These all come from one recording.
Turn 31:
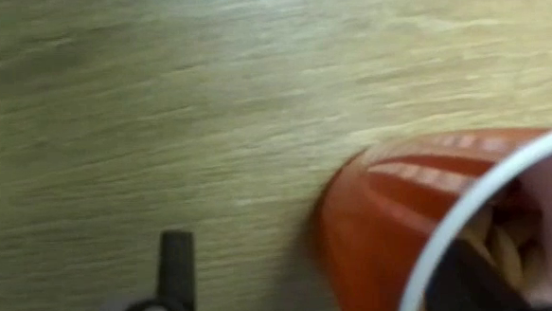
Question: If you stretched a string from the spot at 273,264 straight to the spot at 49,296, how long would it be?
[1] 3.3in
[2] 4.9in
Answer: [1]

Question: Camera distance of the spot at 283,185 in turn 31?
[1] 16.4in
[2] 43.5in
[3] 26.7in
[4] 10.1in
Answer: [4]

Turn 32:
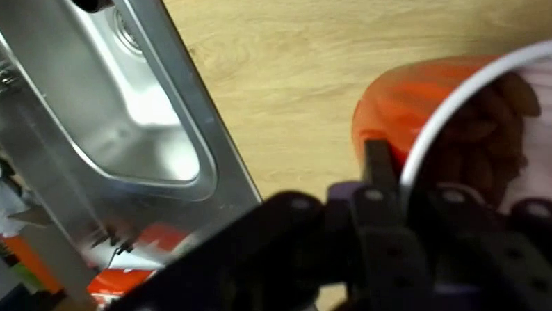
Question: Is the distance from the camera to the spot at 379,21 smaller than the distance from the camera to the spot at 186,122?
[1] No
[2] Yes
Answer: [2]

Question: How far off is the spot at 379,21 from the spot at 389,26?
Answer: 0.3in.

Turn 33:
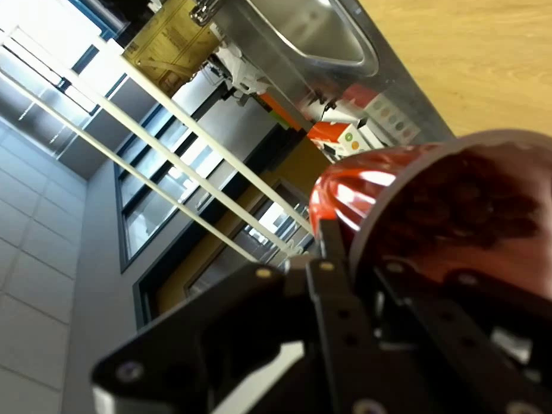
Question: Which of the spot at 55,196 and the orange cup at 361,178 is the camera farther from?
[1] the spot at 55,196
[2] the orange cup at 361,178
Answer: [1]

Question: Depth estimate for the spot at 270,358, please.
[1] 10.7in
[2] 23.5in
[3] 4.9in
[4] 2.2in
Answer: [3]

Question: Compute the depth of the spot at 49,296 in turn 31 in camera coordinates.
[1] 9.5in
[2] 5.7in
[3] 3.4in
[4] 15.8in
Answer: [1]

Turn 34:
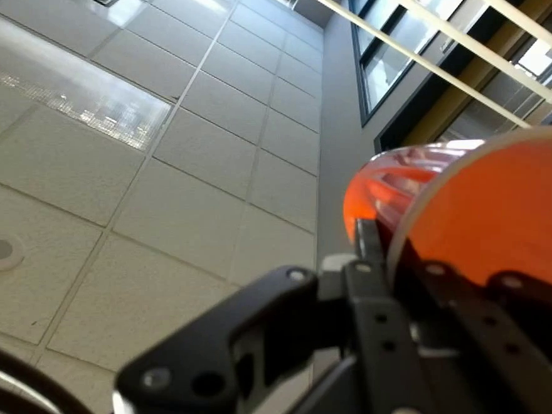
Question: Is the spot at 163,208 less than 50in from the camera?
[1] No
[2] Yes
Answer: [1]

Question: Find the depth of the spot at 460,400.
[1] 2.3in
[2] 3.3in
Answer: [2]

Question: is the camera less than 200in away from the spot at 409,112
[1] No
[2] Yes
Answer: [2]

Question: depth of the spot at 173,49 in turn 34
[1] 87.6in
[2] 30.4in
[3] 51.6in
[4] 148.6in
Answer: [4]

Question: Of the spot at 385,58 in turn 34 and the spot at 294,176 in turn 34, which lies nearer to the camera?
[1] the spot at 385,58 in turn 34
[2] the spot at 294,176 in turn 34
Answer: [2]

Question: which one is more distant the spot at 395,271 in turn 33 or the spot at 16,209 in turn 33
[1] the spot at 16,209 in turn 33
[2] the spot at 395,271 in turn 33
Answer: [1]

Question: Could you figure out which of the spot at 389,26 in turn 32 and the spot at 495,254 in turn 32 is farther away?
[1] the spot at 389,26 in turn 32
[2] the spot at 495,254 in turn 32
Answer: [1]

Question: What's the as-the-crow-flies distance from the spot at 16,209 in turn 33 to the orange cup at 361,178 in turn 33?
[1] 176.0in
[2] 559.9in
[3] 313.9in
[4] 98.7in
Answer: [1]

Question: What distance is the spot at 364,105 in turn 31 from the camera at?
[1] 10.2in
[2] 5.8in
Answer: [1]

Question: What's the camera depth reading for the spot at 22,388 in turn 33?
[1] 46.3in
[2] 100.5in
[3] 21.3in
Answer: [2]

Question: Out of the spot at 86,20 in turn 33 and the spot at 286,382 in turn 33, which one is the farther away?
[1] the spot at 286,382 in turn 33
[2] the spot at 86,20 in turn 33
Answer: [2]

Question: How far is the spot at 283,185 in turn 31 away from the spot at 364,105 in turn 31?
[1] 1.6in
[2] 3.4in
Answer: [1]

